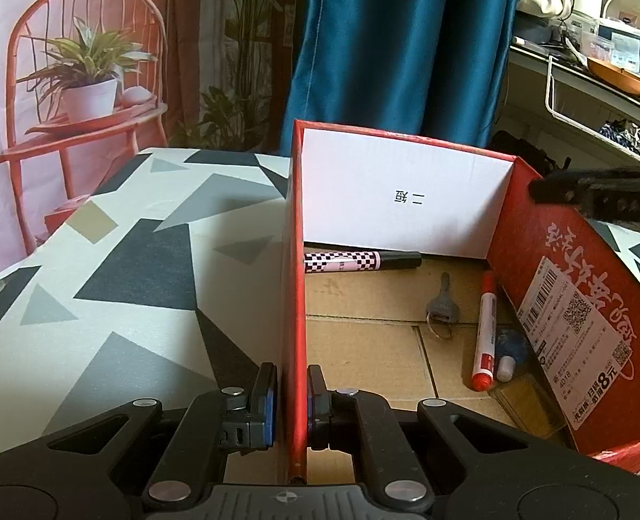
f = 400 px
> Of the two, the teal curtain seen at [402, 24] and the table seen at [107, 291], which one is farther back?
the teal curtain
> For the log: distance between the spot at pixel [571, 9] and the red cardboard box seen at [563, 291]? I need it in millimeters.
816 millimeters
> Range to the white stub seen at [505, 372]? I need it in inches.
11.1 inches
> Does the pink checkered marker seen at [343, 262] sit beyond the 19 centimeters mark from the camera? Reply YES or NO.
YES
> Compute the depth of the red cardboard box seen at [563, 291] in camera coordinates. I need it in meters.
0.273 meters
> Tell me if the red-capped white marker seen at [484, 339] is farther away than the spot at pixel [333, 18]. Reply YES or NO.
NO
